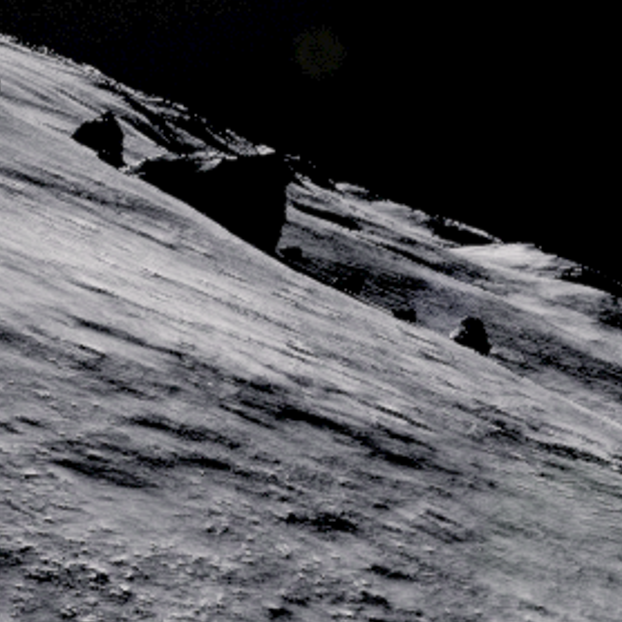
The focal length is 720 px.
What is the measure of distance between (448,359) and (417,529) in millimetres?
16505

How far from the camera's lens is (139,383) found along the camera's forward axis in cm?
1296

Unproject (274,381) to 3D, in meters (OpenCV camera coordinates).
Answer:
(-0.73, 1.38, 16.37)

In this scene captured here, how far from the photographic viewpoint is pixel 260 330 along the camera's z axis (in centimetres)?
2032

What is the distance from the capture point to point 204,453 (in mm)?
11450

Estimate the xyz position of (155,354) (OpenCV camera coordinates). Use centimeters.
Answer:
(-295, 70, 1473)

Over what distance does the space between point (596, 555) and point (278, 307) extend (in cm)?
1269

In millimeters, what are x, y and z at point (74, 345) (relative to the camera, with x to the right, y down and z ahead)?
(-4066, 467, 13362)

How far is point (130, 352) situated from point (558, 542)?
28.7 ft

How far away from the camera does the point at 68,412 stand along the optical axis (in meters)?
10.8

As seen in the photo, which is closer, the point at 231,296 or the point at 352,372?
the point at 352,372

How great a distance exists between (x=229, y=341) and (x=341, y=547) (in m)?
8.19

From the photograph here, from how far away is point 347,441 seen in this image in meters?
14.6

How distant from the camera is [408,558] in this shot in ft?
36.1

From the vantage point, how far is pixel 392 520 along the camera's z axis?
39.4 ft

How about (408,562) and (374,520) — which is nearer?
(408,562)

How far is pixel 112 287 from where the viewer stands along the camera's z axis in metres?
18.1

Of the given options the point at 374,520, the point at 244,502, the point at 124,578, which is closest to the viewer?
the point at 124,578

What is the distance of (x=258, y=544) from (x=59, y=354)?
5.13 m

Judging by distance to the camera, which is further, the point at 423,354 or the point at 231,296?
the point at 423,354

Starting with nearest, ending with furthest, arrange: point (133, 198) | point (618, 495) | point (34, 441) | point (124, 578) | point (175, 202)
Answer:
1. point (124, 578)
2. point (34, 441)
3. point (618, 495)
4. point (133, 198)
5. point (175, 202)

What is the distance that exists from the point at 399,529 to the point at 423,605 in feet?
6.28

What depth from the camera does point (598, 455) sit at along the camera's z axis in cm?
2283
